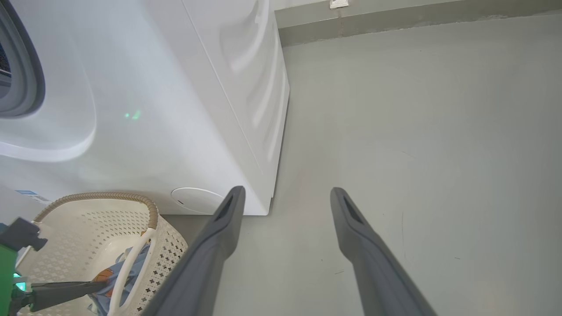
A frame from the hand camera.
more distant of point [441, 109] / point [328, 245]: point [441, 109]
point [192, 195] depth estimate: 13.2 inches
point [417, 102] distance from lens: 19.1 inches
point [266, 161] to point [217, 102] straight line: 6.6 inches
point [473, 235] distance from viewpoint: 11.5 inches
camera depth of point [266, 161]: 14.8 inches
